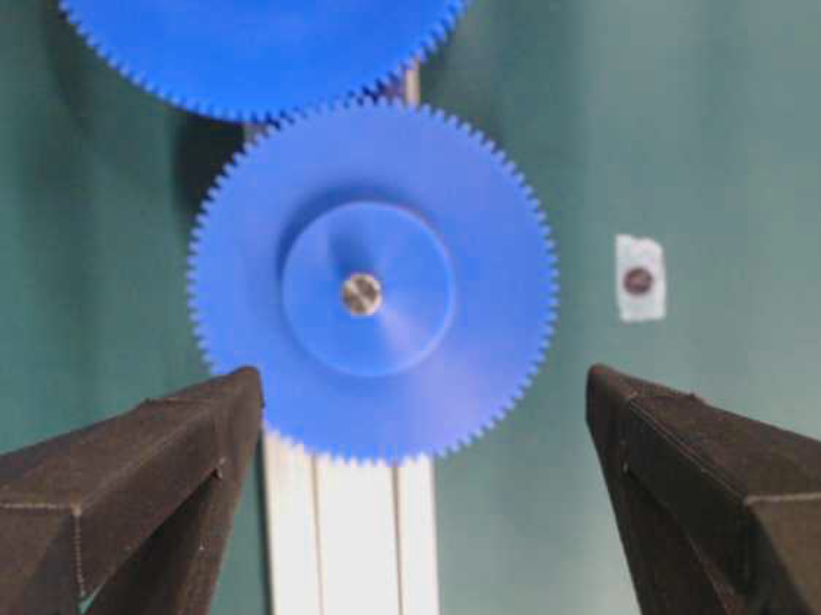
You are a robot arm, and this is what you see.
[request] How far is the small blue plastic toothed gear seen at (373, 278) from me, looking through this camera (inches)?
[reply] Close to 11.0 in.
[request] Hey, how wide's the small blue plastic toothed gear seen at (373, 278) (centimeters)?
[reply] That'd be about 12.2 cm.
